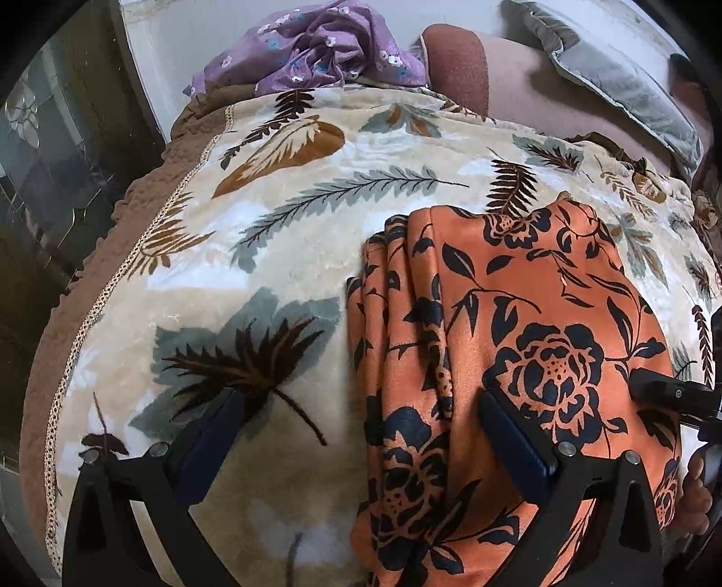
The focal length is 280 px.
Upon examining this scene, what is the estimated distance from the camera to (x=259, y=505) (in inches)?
4.64

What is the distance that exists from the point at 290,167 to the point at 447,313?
0.255 meters

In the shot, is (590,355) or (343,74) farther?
(343,74)

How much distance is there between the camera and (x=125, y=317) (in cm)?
19.0

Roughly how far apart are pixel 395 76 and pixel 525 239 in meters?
0.413

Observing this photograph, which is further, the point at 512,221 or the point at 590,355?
the point at 512,221

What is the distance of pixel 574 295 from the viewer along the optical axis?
0.410 feet

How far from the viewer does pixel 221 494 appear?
0.390ft

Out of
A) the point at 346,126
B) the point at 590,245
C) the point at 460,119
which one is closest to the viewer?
the point at 590,245

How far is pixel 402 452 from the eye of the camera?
0.326ft

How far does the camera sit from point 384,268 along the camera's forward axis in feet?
0.552

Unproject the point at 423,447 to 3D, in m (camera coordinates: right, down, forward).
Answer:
(0.026, 0.055, 0.099)

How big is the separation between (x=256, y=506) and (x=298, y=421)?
0.193 ft

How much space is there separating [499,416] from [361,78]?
0.544 metres

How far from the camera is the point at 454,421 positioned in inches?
3.82

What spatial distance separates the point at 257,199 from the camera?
0.849ft

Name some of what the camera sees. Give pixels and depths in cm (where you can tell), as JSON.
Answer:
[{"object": "crumpled purple floral garment", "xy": [316, 54]}, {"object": "grey pillow", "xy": [609, 77]}, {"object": "leaf-print blanket", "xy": [271, 226], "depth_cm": 23.7}, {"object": "reddish-brown cushion", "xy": [456, 63]}]

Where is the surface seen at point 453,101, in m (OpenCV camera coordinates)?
(0.177, -0.391, 0.389)
